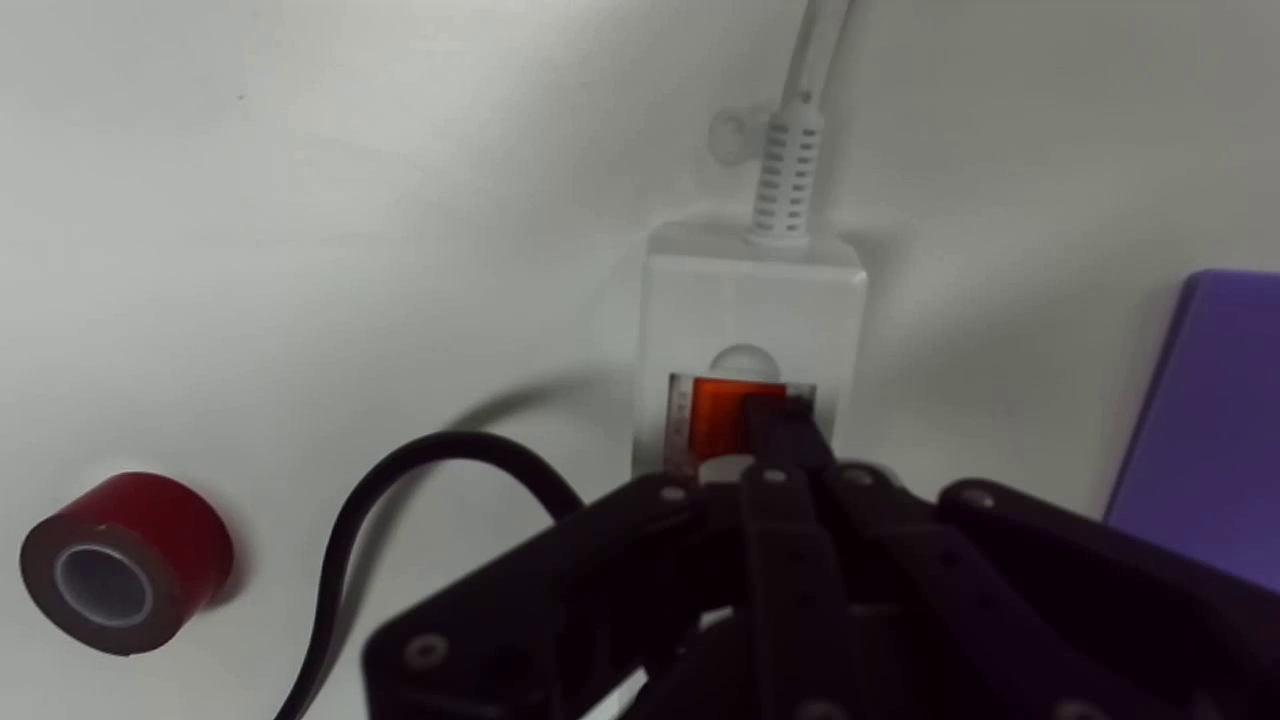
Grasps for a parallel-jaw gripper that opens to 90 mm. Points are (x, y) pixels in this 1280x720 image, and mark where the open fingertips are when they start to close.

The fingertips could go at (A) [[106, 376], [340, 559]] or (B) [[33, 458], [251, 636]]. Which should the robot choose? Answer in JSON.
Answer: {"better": "B", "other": "misses"}

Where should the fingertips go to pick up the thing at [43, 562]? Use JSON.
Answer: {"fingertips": [[54, 468], [231, 627]]}

